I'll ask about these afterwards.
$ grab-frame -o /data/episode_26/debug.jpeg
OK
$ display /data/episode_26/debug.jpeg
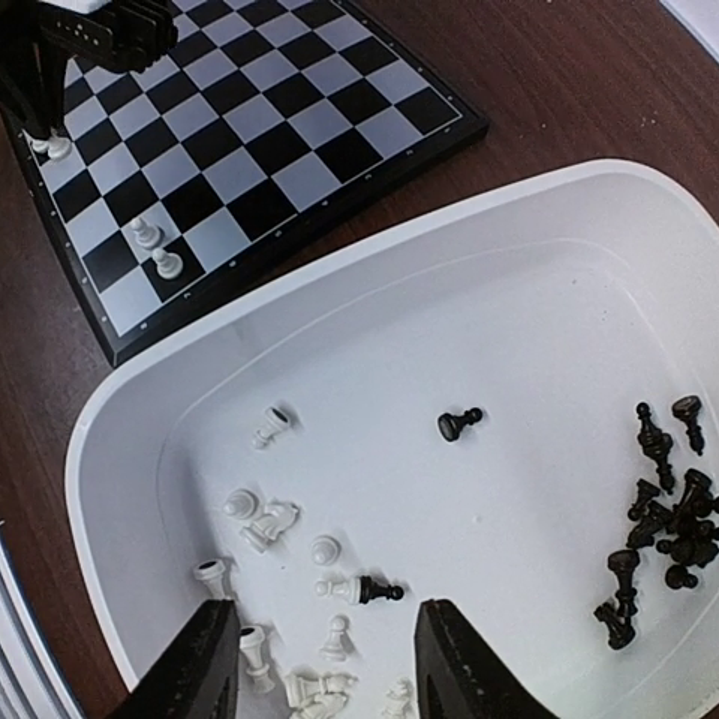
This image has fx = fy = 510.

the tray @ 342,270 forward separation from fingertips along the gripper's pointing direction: 149 mm
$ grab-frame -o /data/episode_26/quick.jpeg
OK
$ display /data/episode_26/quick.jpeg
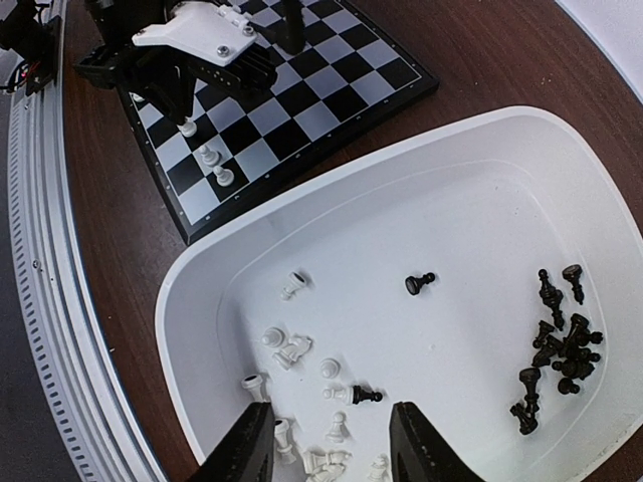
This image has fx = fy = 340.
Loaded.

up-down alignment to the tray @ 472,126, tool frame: Up: 73 mm
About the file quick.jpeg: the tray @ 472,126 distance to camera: 213 mm
